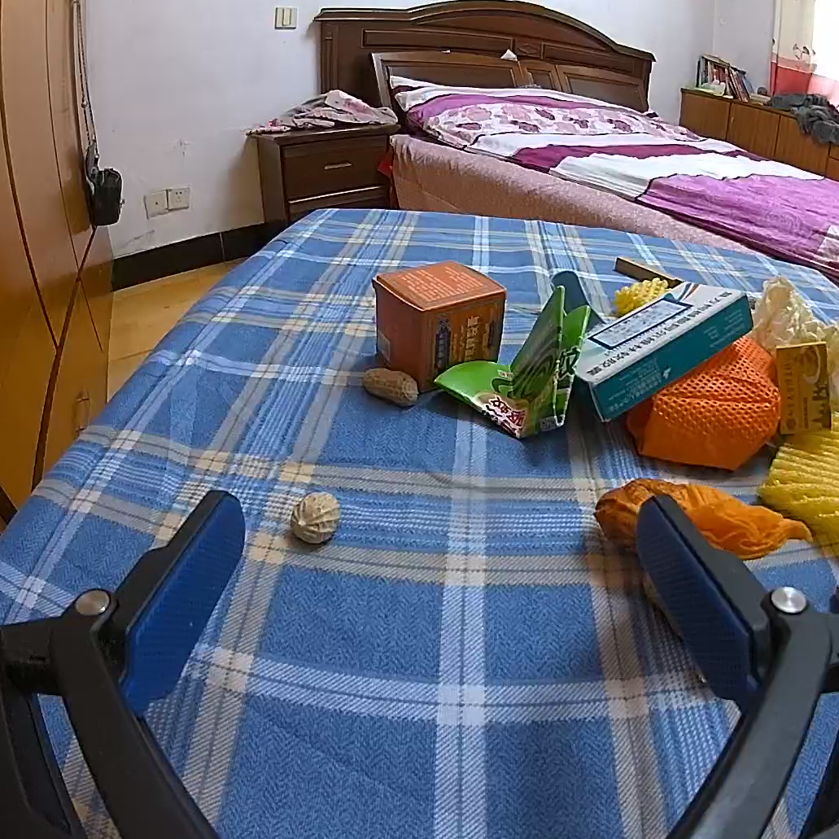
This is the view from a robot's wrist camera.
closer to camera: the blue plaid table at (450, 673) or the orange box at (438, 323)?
The blue plaid table is nearer the lens.
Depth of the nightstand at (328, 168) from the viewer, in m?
Roughly 1.61 meters.
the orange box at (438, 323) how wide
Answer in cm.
Probably around 6 centimeters.
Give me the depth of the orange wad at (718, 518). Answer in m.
It's 0.14 meters away.
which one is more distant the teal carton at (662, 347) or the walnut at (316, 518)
My answer is the teal carton.
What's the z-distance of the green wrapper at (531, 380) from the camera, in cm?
Looks like 22 centimeters.
